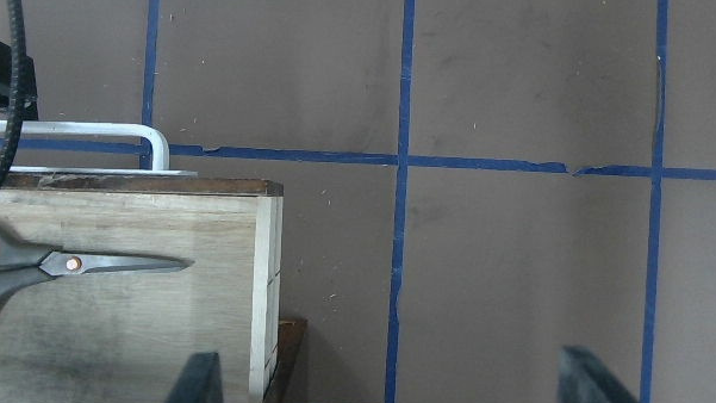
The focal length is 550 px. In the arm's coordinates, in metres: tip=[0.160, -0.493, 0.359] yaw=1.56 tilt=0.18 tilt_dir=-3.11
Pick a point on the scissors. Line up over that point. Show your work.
Scissors: at (1, 265)
Spot straight below the gripper: (364, 252)
Gap right in the picture ≈ -0.230 m
Gap up in the picture ≈ 0.012 m (measured parallel to the ground, though from here the point appears below the landing spot)
Picture right, in the arm's axes = (cos(yaw), sin(yaw)) = (cos(1.56), sin(1.56)) = (0.011, 1.000)
Picture up, in the arm's axes = (-sin(yaw), cos(yaw)) = (-1.000, 0.011)
Move = gap right × picture right + gap up × picture up = -0.230 × (0.011, 1.000) + 0.012 × (-1.000, 0.011) = (-0.015, -0.230) m
Target = tip + move = (0.160, -0.493) + (-0.015, -0.230) = (0.145, -0.723) m
Distance to move = √((-0.015)² + (-0.230)²) = 0.230 m
Lined up to begin with (within 0.02 m)? 0.230 ≥ 0.02, so no
